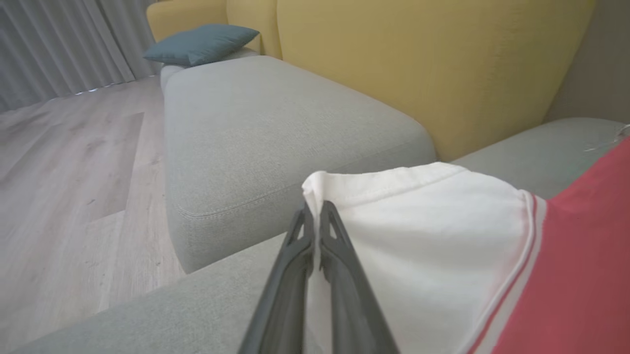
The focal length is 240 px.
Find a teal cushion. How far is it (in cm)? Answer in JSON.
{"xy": [200, 45], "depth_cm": 116.8}
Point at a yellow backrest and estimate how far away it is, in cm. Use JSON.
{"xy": [462, 60], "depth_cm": 45.2}
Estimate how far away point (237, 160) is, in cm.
42.7
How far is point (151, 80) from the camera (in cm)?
253.6
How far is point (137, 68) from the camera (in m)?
2.66
